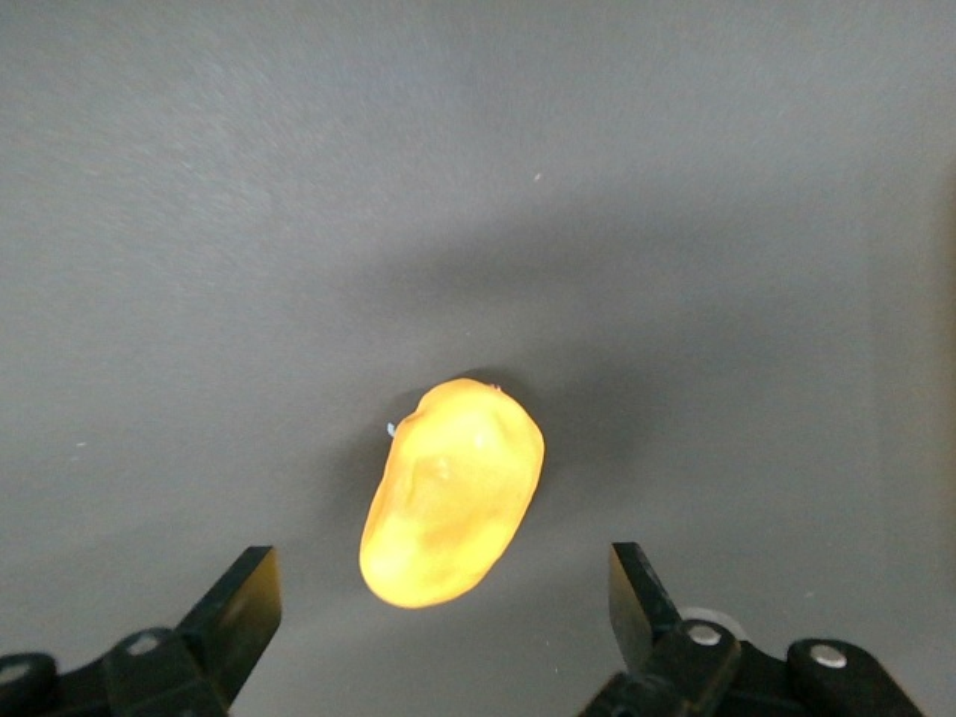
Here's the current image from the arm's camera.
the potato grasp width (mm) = 57
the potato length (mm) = 91
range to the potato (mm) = 211
